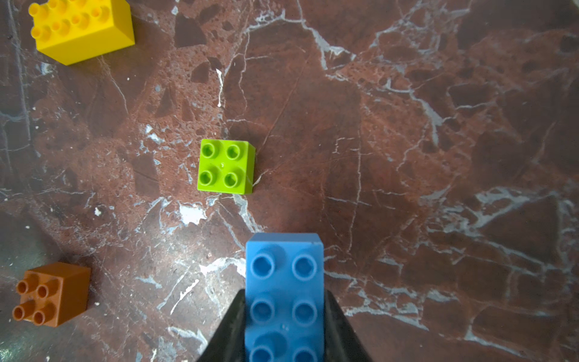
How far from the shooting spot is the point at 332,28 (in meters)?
0.146

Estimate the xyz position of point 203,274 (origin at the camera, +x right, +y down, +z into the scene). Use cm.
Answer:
(-5.8, 6.3, 14.8)

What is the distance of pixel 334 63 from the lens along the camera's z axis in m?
0.144

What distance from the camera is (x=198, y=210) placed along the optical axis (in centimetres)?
15.1

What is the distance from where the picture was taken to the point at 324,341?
8.3cm

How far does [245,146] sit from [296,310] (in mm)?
89

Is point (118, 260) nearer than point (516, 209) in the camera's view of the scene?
No

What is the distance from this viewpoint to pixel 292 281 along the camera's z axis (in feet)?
0.264

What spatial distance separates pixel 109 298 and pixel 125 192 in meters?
0.076

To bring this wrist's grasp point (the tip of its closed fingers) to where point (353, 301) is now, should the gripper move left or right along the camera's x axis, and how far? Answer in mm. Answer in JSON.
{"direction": "right", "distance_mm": 47}

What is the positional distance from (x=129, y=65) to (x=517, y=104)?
0.278 meters

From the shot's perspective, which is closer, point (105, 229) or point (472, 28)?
point (472, 28)

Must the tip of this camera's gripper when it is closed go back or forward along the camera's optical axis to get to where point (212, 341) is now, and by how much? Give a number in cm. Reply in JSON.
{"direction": "back", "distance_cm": 3.0}

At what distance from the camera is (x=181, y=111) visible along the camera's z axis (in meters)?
0.156

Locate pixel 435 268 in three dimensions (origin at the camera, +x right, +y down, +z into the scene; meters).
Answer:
(0.099, 0.052, 0.132)

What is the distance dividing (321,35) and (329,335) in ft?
0.549

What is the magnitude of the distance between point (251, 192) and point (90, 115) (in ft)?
0.479

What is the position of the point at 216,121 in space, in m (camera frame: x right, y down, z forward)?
(-0.050, -0.042, 0.153)

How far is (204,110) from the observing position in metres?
0.154

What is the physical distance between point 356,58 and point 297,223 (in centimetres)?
11.5

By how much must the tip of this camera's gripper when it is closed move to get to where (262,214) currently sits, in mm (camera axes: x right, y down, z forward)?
(-15, -29, 51)

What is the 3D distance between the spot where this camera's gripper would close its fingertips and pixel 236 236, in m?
0.064

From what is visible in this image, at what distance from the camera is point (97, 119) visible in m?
0.164

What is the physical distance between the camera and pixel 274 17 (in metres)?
0.151
